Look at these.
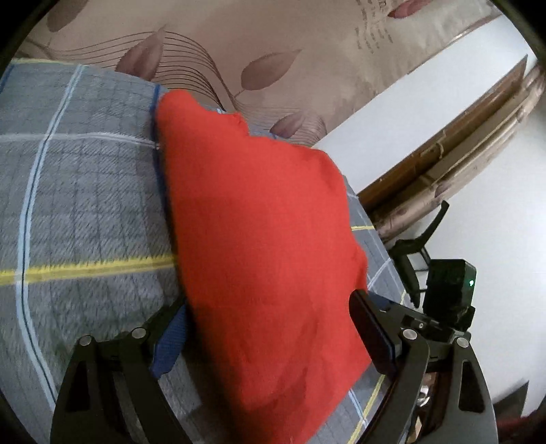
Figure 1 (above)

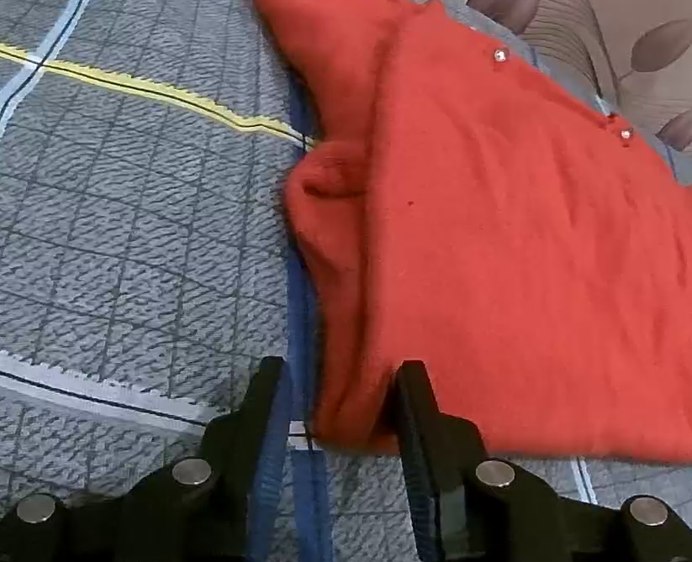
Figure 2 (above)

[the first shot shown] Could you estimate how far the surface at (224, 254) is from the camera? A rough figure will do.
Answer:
Looks like 10 centimeters.
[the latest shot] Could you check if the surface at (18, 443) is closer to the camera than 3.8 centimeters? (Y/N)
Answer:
N.
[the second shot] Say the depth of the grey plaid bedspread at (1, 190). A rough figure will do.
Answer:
11 centimeters or so.
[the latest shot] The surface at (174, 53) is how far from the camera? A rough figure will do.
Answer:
About 18 centimeters from the camera.
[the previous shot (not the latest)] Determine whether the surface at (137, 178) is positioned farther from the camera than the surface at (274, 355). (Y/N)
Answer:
Y.
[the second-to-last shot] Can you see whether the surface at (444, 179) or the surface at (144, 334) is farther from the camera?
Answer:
It's the surface at (444, 179).
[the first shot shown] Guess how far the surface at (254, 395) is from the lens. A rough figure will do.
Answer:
I'd say 8 centimeters.
